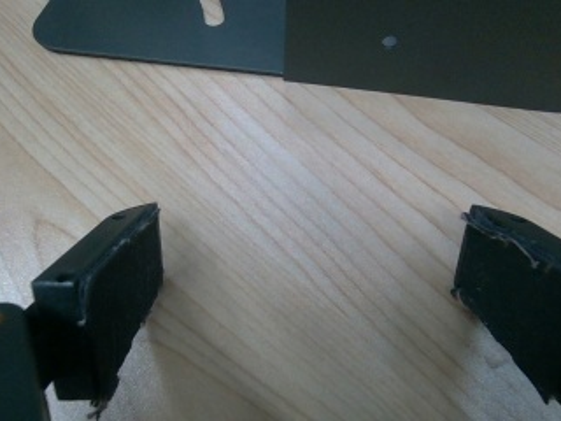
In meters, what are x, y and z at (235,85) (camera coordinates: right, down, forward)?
(-0.016, -0.045, 0.135)

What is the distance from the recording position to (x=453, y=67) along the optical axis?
123 millimetres

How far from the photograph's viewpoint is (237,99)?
13.2 centimetres

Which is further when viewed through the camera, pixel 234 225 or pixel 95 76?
pixel 95 76

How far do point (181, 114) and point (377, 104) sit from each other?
67 mm

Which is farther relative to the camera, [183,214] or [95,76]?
[95,76]

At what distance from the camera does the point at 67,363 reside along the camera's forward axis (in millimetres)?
63

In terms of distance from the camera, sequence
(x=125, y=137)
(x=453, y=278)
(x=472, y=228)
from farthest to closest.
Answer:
(x=125, y=137) > (x=453, y=278) > (x=472, y=228)

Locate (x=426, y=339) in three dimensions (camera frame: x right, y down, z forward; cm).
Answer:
(3.7, 3.2, 9.6)

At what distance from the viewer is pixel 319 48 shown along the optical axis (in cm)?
12.3

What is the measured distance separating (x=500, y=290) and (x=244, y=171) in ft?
0.245

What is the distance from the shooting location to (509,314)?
0.073m

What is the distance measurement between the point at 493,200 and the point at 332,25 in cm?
7.2

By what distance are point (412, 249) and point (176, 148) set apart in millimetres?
78

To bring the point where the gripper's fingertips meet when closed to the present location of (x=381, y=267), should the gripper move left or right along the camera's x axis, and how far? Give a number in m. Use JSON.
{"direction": "right", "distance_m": 0.021}

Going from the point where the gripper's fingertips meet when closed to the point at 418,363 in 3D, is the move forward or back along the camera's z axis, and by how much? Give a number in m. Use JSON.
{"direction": "back", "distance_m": 0.019}

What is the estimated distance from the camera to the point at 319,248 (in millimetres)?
107

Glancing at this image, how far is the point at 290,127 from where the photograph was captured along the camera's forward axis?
0.127 metres

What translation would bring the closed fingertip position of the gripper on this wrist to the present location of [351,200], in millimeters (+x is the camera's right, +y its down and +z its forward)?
(15, -9, 1)

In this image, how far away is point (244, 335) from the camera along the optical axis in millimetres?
96

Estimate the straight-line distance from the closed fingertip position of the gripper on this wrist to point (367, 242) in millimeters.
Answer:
19

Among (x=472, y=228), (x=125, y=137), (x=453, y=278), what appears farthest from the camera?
(x=125, y=137)

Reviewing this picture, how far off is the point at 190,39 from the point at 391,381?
0.132 m

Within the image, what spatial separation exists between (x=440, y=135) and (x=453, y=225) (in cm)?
3.3

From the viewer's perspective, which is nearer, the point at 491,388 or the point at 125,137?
the point at 491,388

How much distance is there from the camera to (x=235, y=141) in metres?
0.124

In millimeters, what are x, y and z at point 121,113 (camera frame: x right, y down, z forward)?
(-54, -33, 128)
